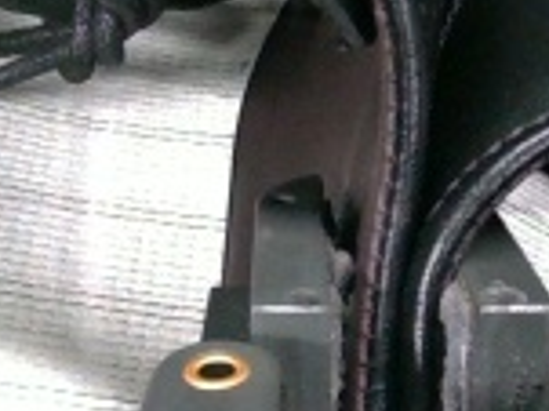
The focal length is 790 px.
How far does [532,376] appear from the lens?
8.0 centimetres

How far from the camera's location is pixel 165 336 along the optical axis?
248 mm

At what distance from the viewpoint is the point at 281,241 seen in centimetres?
9.4

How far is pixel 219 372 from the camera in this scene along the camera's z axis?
76 mm
